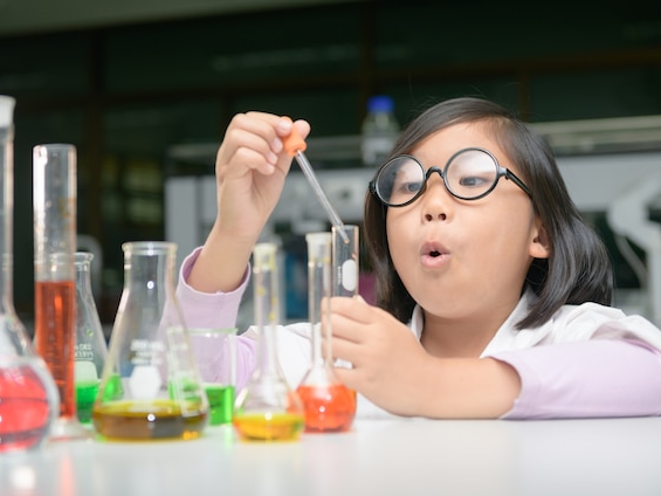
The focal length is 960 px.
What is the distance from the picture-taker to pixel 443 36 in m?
5.24

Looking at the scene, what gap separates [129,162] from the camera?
5927 millimetres

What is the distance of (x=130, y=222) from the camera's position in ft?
19.4

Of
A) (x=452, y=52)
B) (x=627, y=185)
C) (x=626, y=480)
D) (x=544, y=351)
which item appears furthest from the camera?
(x=452, y=52)

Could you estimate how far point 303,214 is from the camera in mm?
3012

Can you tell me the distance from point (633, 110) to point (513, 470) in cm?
465

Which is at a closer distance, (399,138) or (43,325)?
(43,325)

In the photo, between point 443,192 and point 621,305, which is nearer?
point 443,192

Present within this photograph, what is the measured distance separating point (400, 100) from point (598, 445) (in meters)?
4.69

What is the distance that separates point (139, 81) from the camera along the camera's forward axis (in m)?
5.86

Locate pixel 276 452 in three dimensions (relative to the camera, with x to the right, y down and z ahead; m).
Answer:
(-0.04, 0.14, 0.66)

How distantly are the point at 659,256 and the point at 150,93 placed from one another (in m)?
3.77

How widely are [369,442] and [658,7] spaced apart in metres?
4.70

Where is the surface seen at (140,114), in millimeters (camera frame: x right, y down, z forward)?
(-1156, -817, 5860)

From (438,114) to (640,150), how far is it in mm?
1735

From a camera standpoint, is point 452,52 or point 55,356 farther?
point 452,52

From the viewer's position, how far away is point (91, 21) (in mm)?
5782

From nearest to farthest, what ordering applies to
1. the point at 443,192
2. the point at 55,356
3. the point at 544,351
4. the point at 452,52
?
the point at 55,356 → the point at 544,351 → the point at 443,192 → the point at 452,52

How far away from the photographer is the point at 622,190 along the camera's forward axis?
2828mm

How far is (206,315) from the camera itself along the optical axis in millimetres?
1192

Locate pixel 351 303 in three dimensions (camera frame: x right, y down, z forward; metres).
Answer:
(0.02, 0.05, 0.83)

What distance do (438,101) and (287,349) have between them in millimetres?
464

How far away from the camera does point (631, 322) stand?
3.14 ft
